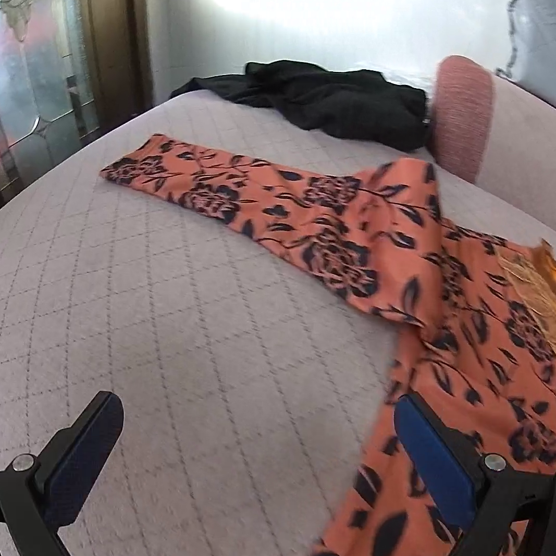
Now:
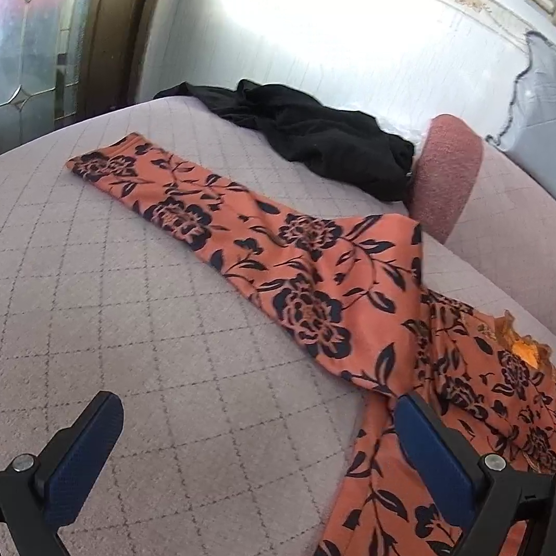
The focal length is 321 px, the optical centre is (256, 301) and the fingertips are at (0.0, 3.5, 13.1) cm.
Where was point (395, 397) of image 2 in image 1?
[425, 327]
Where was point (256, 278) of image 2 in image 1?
[285, 238]
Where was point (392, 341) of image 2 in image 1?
[415, 274]
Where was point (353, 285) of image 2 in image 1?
[375, 229]
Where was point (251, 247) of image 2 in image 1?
[279, 212]
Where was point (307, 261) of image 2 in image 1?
[332, 216]
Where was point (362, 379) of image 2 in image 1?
[390, 312]
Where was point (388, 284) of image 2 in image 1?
[407, 222]
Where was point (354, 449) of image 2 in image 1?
[390, 379]
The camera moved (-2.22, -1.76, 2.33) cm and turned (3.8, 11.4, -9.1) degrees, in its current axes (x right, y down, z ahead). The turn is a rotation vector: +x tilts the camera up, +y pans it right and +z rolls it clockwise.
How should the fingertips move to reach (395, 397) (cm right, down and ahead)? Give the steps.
Match in image 1: (425, 327)
Lens distortion: significant, but it mostly cancels in the depth
Without the rotation = (425, 327) rotated by (-3.8, -11.4, 9.1) degrees = (344, 366)
Shift in x = 344 − 395 = -51 px
Pixels from centre = 344 − 256 = 88 px
Depth = (focal length × move right − pixels from centre × move ahead) ÷ shift = (321 × (-2.22) − 88 × 2.33) ÷ (-51) = (-712.62 − 205.04) ÷ (-51) = -917.66 ÷ (-51) = 18.0 cm
Right of the camera ≈ 8.6 cm
Down from the camera ≈ 5.9 cm
From the fingertips = (right, down, depth) − fingertips = (8.6, 5.9, 18.0) − (0.0, 3.5, 13.1) = (8.6, 2.4, 4.9) cm
If I closed now, would that point be between the fingertips? no
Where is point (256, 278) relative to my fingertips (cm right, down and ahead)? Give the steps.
Match in image 1: (285, 238)
Lens distortion: small
Without the rotation = (285, 238) rotated by (-3.8, -11.4, 9.1) degrees = (229, 260)
Shift in x = 229 − 256 = -27 px
Pixels from centre = 229 − 256 = -27 px
Depth = (focal length × move right − pixels from centre × move ahead) ÷ shift = (321 × (-2.22) − (-27) × 2.33) ÷ (-27) = (-712.62 − (-62.91)) ÷ (-27) = -649.71 ÷ (-27) = 24.1 cm
Right of the camera = (x − centre x) × depth ÷ focal length = (256 − 256) × 24.1 ÷ 321 = 0.0 cm
Down from the camera = (y − centre y) × depth ÷ focal length = (278 − 301) × 24.1 ÷ 321 = -1.7 cm
From the fingertips = (right, down, depth) − fingertips = (0.0, -1.7, 24.1) − (0.0, 3.5, 13.1) = (0.0, -5.2, 11.0) cm
If I closed now, would that point be between the fingertips? no
